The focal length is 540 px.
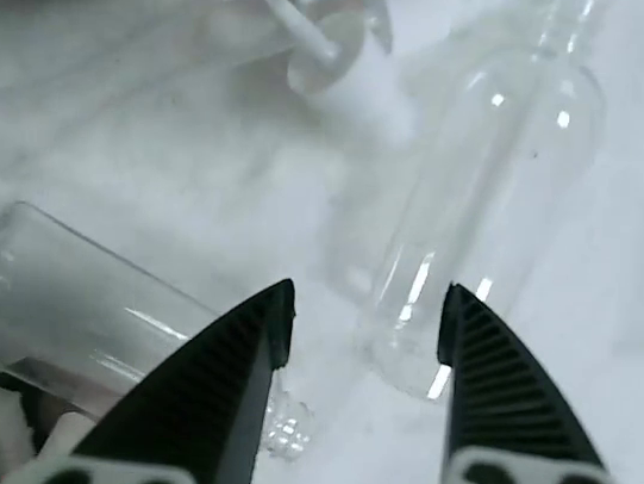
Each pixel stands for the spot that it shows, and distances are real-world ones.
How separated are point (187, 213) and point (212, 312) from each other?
0.035 metres

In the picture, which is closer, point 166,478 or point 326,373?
point 166,478

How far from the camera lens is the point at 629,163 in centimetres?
17.9

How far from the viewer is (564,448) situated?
8.3 centimetres

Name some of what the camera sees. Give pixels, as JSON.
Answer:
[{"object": "wider clear bottle", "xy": [74, 299]}, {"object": "long clear bottle", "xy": [486, 185]}]

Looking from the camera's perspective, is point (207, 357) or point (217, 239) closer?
point (207, 357)

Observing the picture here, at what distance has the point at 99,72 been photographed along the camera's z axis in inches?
6.21

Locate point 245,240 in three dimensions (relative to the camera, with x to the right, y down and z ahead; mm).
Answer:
(-25, -1, 176)

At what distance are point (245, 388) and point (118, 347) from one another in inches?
3.94

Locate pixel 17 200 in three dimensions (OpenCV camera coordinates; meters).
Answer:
(-0.092, -0.012, 0.166)

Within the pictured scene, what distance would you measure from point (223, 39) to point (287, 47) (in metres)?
0.019

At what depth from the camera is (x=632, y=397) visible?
8.23 inches

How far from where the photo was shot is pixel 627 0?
163 millimetres

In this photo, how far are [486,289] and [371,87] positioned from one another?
8.0 cm

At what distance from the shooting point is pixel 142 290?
178 mm

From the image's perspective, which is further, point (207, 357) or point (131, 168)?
point (131, 168)

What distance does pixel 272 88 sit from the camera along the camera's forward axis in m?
0.162

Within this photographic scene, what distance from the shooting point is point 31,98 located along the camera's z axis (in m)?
0.158
